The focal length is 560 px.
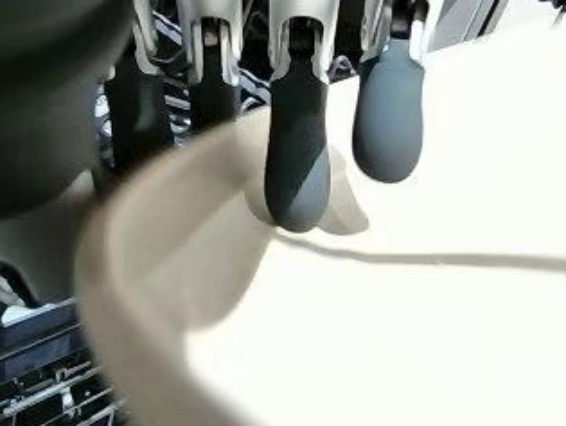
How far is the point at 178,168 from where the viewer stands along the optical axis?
0.109 metres

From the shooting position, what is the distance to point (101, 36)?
0.063m

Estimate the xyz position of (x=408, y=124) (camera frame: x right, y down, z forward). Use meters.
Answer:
(0.025, -0.018, 0.118)

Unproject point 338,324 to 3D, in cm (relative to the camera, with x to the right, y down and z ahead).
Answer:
(1.3, 2.6, 13.7)

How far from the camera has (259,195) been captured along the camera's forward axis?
0.128m

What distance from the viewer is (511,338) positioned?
0.151 m

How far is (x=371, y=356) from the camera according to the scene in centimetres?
13.6

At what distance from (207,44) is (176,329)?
0.197 ft

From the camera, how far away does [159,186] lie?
0.104 m

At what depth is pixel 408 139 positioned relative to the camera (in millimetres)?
119

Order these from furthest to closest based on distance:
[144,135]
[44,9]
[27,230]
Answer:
[144,135]
[27,230]
[44,9]

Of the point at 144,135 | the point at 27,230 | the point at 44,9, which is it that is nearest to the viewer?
the point at 44,9

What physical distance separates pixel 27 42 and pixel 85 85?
1.0 cm

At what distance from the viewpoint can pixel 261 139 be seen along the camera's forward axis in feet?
0.432

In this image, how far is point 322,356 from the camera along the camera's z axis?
0.129 meters

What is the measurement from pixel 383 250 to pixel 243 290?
50mm

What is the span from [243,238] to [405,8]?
0.057 m

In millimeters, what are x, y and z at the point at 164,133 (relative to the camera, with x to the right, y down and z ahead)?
(-25, -17, 117)

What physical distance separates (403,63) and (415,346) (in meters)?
0.068

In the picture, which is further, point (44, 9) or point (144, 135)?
point (144, 135)

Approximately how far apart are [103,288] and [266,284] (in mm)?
47

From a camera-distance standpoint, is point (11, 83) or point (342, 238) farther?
point (342, 238)
